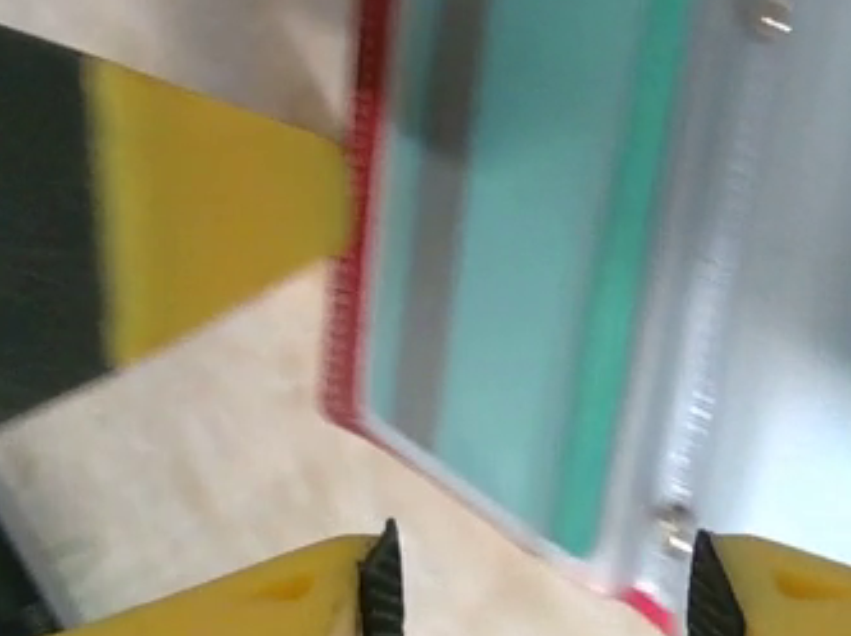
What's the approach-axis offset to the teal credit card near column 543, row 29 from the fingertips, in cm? 7.0 centimeters
